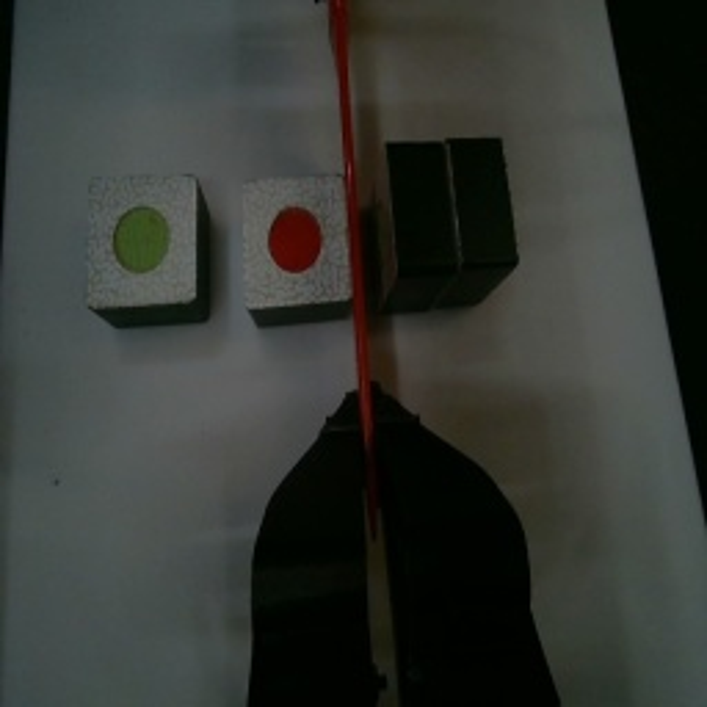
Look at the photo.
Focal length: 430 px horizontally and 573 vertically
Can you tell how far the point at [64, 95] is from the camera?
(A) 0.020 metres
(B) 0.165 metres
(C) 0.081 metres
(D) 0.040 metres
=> B
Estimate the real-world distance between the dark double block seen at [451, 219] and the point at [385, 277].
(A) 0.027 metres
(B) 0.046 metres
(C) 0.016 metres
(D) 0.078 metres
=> A
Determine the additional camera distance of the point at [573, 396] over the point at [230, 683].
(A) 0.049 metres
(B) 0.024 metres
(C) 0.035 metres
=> B
